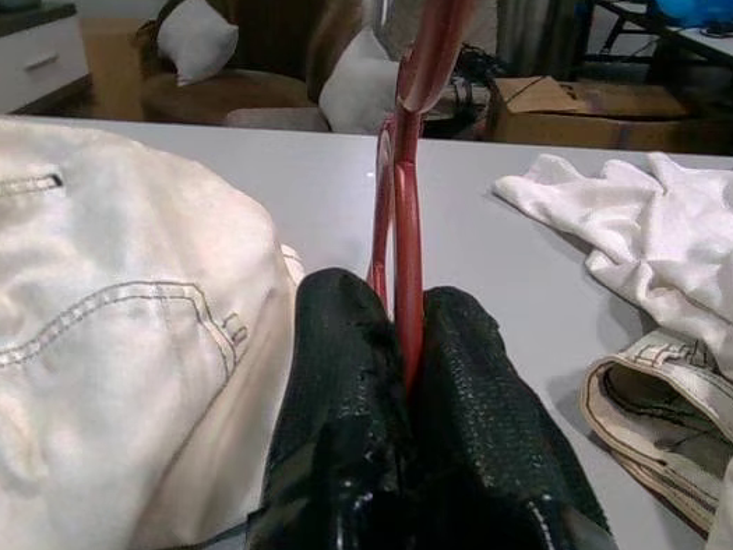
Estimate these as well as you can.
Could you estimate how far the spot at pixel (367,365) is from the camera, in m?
0.067 meters

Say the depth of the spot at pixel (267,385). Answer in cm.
25.2 centimeters

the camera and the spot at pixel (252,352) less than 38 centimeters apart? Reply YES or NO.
YES

